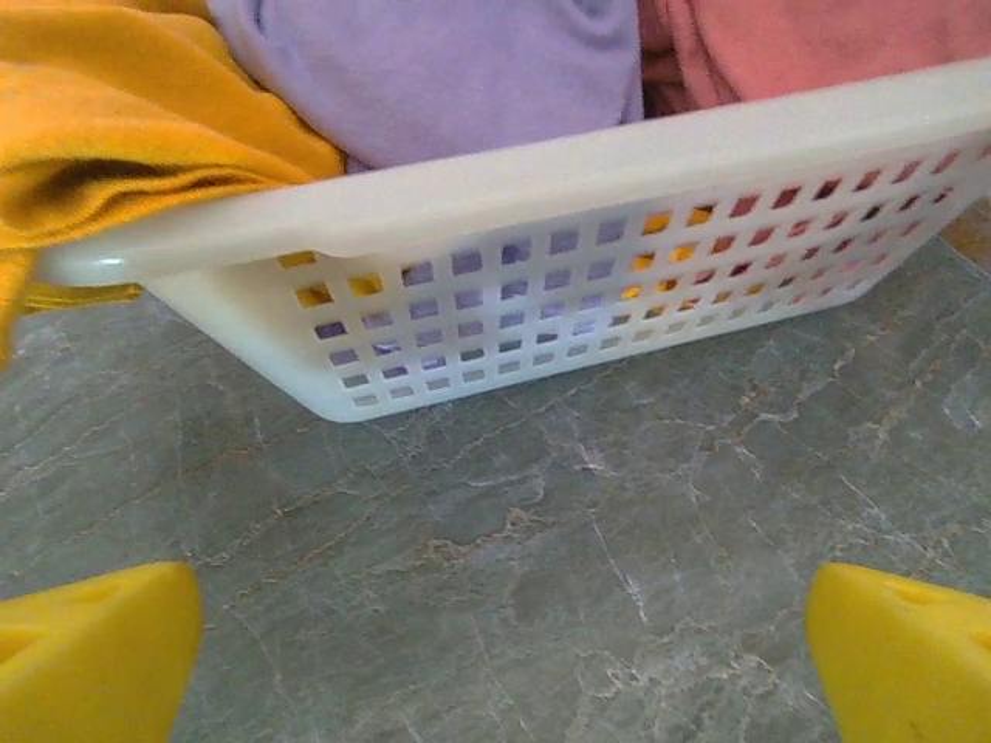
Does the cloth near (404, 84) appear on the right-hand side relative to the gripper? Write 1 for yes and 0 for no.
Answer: 0
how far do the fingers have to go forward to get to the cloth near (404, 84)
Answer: approximately 11.3 cm
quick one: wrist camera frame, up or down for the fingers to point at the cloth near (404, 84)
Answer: up
